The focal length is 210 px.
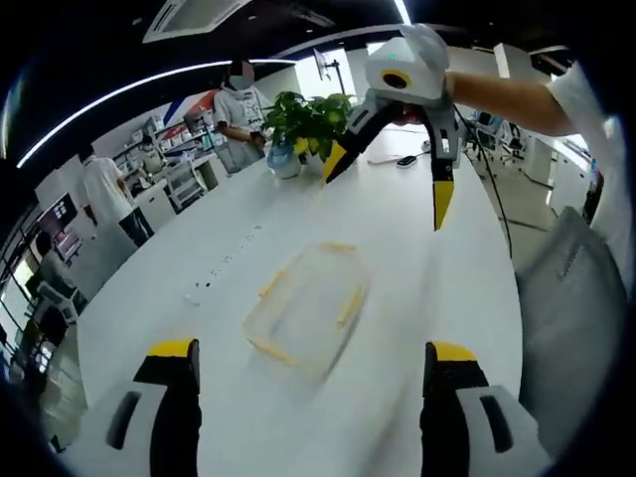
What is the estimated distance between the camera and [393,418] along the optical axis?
0.17 metres

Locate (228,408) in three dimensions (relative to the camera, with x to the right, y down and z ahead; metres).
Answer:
(-0.119, 0.223, 0.205)

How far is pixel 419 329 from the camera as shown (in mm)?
248

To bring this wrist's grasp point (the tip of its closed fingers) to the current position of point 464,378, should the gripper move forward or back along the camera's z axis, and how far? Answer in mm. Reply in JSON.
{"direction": "back", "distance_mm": 67}

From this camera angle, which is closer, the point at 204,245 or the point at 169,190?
the point at 204,245

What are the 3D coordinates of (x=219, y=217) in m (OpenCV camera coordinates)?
(-0.340, -0.103, 0.689)

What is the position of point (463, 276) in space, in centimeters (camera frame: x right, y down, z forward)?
(25.3, 5.2, 29.0)

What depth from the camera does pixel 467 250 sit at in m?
0.33

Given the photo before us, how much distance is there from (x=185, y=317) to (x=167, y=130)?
20.108 ft

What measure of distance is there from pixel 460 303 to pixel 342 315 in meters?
0.19

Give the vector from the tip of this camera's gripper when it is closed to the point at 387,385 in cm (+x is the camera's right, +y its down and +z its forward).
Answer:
(9.0, 11.7, 7.8)

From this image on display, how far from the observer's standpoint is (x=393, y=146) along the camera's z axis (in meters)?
0.92

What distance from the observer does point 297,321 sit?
0.31 meters

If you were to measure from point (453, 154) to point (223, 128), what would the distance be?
60.86 inches

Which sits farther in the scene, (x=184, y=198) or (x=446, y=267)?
(x=184, y=198)

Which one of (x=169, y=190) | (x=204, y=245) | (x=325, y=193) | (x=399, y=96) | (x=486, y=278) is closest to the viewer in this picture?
(x=399, y=96)

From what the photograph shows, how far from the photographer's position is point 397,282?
0.32m

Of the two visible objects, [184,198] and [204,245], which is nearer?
[204,245]

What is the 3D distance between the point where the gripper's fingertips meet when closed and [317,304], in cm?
20.5

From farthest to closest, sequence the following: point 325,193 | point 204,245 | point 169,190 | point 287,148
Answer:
point 169,190, point 287,148, point 325,193, point 204,245

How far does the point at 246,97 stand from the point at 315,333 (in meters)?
1.65

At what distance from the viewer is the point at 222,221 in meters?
0.65

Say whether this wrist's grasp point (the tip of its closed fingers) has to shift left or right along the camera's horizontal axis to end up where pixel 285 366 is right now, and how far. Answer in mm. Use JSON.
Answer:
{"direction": "left", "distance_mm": 37}

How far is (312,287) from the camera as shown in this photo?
35.4 centimetres

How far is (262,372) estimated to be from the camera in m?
0.25

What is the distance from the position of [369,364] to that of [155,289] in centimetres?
55.1

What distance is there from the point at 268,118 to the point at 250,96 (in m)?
1.04
